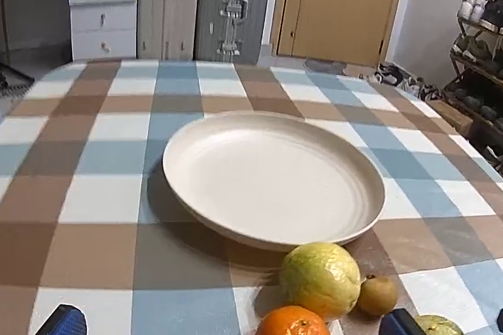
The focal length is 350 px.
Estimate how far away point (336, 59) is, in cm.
249.3
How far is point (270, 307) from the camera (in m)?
0.223
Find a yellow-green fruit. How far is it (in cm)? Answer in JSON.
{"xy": [319, 275], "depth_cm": 19.1}
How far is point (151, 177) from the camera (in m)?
0.319
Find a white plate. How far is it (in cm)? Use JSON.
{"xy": [280, 182], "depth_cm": 32.7}
